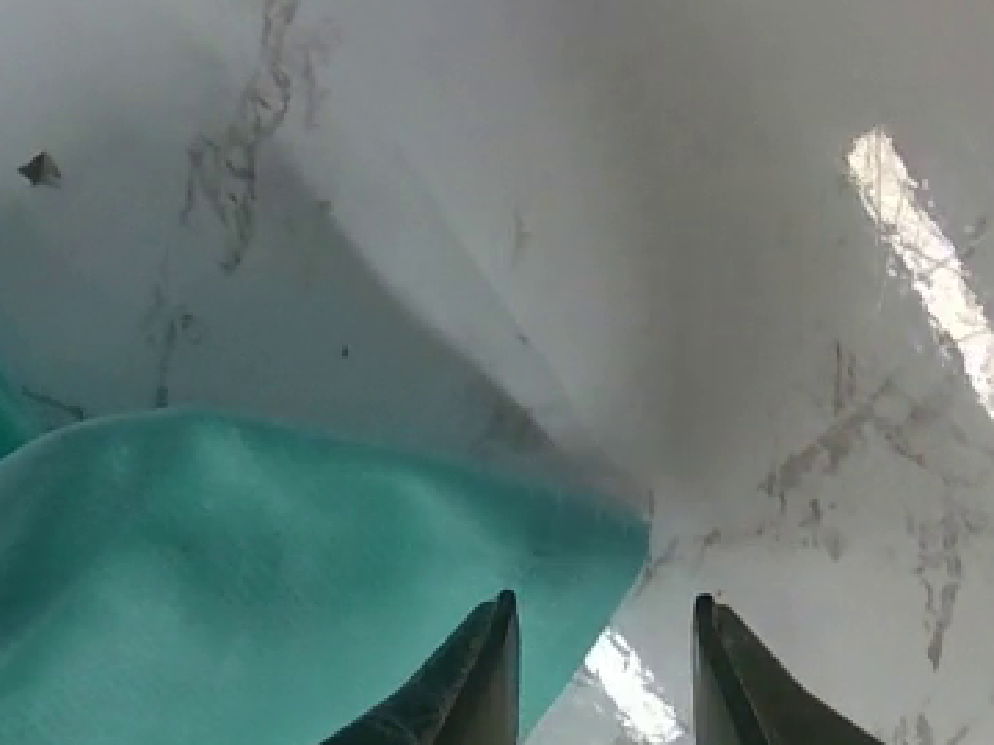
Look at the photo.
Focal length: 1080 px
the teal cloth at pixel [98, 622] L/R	left
